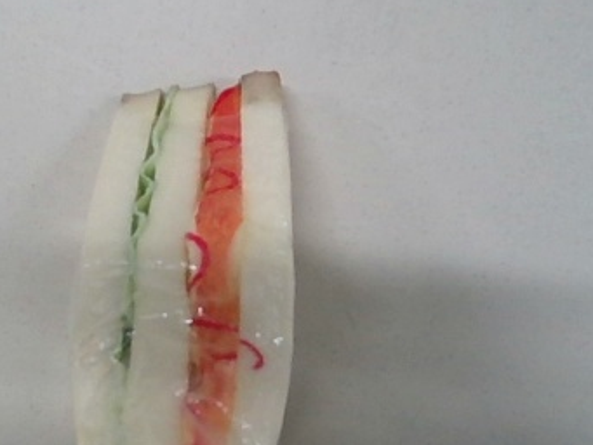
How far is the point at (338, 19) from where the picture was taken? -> 7.9 inches
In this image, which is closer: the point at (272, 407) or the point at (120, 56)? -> the point at (272, 407)
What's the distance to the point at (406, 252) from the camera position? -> 8.3 inches
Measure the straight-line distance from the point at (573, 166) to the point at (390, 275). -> 2.5 inches
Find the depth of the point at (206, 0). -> 7.8 inches
